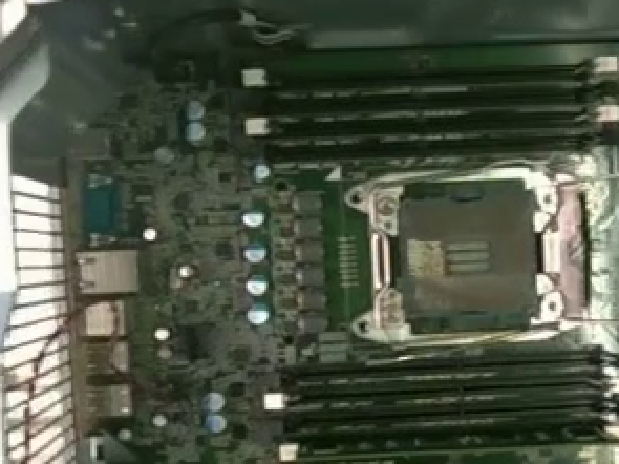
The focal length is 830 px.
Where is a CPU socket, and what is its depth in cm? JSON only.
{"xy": [477, 248], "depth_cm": 35.8}
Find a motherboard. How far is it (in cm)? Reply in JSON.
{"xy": [454, 286], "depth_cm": 35.9}
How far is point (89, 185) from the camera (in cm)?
34.6
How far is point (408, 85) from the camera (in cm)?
35.5
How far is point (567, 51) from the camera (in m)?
0.356
